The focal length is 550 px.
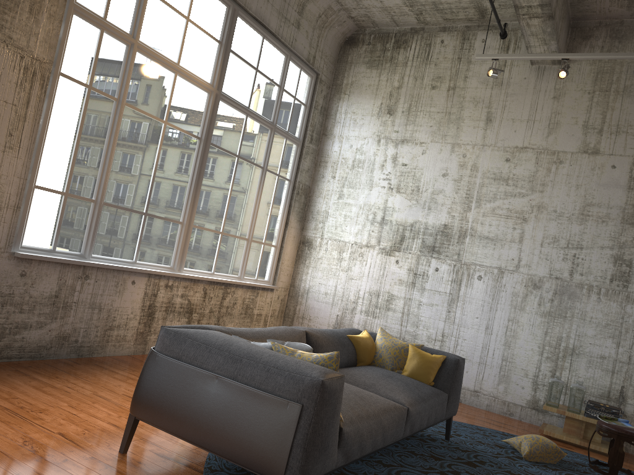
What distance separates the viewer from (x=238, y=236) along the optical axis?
7.54 meters

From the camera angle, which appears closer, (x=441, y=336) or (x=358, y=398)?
(x=358, y=398)

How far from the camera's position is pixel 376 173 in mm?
8337

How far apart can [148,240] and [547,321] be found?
4.99 m

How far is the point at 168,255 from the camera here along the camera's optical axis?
6.46 m

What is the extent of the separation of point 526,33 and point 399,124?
220 cm

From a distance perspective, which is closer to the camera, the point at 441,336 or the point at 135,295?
the point at 135,295

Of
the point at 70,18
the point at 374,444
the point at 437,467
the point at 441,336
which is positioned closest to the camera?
the point at 374,444

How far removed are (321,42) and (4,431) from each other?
6961 mm

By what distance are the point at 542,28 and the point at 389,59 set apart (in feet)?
8.42

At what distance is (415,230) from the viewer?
7.93 meters

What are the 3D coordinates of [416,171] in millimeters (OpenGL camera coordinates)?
(1464, 1233, -8033)

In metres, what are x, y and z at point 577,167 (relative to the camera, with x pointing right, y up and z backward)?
(3.33, 1.12, -7.02)

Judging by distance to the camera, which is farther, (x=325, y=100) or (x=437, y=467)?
(x=325, y=100)

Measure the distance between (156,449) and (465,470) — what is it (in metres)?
2.46

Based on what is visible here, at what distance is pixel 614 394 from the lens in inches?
257

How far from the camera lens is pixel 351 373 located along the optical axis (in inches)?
178

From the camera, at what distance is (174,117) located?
617cm

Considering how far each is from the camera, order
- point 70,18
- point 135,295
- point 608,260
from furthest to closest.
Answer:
1. point 608,260
2. point 135,295
3. point 70,18

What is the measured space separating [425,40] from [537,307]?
424 cm

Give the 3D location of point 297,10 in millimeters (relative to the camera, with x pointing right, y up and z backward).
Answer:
(-275, 3446, -7731)

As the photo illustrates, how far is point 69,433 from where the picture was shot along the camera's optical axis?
3531 mm

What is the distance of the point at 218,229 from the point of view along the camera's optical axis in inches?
282
